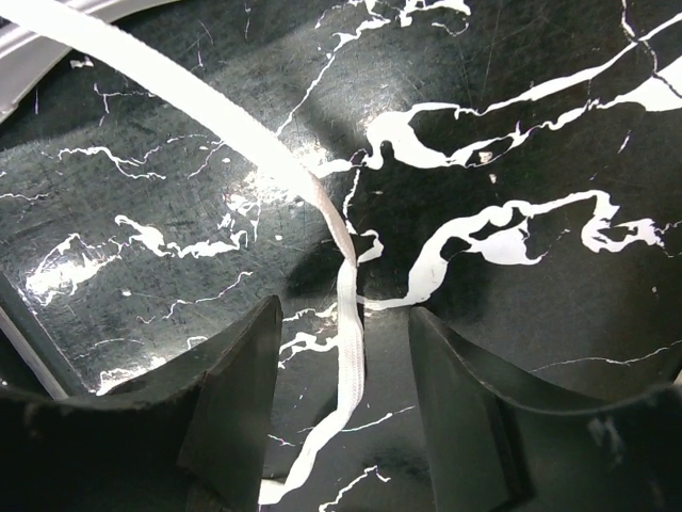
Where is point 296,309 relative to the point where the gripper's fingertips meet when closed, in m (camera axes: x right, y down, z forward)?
(-0.017, 0.000, 0.011)

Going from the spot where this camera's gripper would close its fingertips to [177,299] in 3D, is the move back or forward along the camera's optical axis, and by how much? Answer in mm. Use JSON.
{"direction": "forward", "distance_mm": 20}

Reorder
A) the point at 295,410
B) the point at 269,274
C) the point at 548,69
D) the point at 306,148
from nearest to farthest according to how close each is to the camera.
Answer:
the point at 548,69 < the point at 306,148 < the point at 269,274 < the point at 295,410

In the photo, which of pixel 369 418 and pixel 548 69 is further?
pixel 369 418

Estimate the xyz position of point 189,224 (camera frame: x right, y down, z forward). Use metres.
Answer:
(-0.058, -0.013, 0.154)

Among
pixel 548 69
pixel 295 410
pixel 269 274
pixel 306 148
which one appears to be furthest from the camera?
pixel 295 410

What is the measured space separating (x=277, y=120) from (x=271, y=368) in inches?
3.13

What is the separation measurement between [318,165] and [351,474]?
139 mm

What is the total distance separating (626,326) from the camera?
0.455 feet

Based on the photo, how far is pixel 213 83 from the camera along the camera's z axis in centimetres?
13.3

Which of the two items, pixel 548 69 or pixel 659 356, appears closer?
pixel 548 69

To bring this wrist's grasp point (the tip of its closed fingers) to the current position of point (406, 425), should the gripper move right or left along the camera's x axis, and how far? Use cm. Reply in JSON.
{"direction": "right", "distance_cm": 2.7}

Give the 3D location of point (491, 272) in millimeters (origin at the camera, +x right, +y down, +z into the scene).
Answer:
(49, 4, 140)

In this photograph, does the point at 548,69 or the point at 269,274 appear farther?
the point at 269,274

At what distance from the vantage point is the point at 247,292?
0.16 m

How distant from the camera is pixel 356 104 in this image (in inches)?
5.01

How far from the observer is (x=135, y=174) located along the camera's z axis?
0.494 feet

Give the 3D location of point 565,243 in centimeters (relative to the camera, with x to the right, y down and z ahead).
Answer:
(7.0, -0.5, 13.2)

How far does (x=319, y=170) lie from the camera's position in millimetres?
137

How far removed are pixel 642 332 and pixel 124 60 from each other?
0.551 feet

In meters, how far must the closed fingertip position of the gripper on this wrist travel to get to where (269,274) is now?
0.03

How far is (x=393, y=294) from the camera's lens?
150 mm

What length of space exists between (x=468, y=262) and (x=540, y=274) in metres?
0.02

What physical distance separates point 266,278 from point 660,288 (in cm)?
13.3

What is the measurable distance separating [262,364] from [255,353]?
0.01 metres

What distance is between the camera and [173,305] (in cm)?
17.0

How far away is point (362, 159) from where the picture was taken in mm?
134
